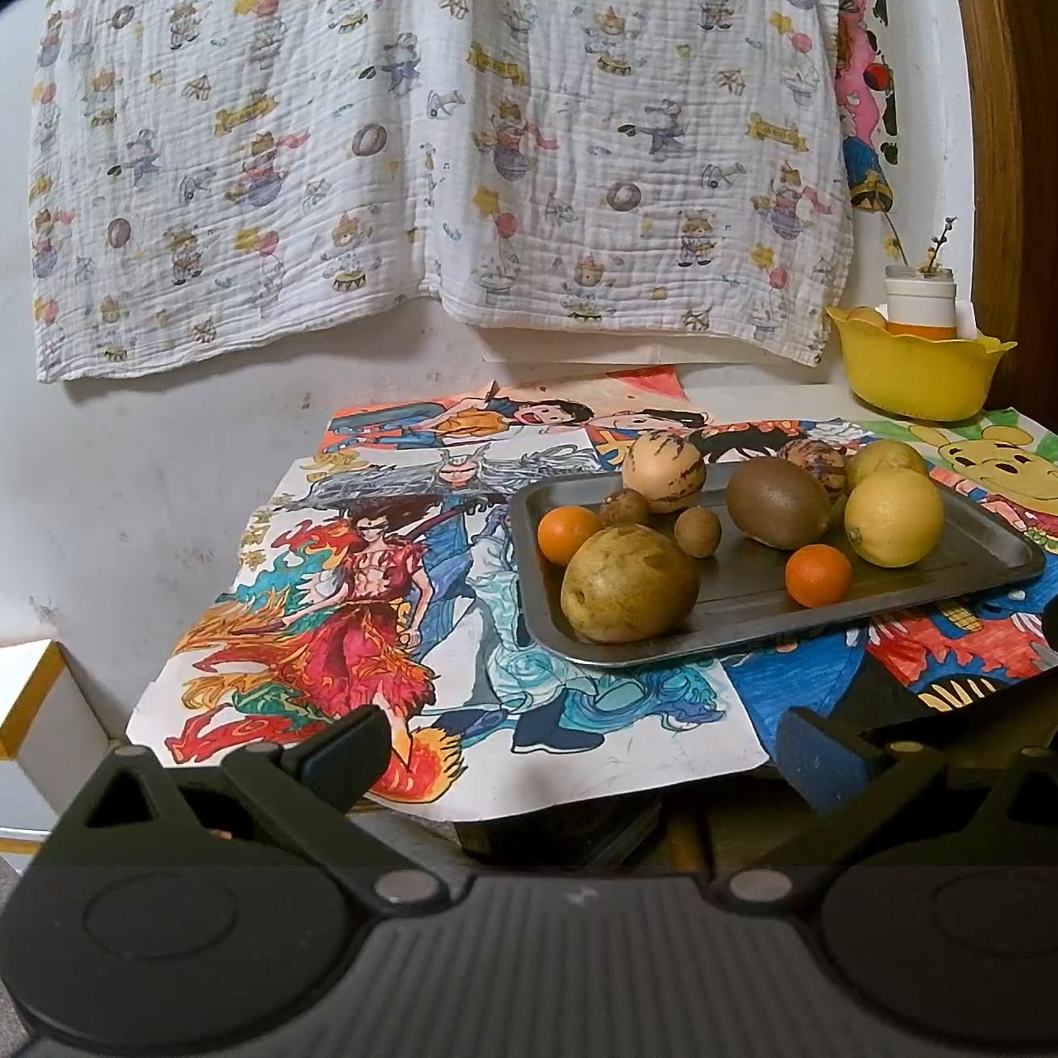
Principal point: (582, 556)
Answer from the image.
Taking the camera as the origin, where is the brown pear? Express it as x, y, z in centimetres along x right, y down, z forward.
Answer:
[1.8, 0.7, 23.6]
What is the 3D position of the kiwi relative to the camera, given as x, y, z in centimetres with axes x right, y down, z forward?
Answer:
[10.7, -3.4, 31.9]
Can you work out the 3D position of the yellow lemon relative to the camera? Please use x right, y down, z forward and give the numbers in centimetres.
Answer:
[16.5, -2.5, 28.9]
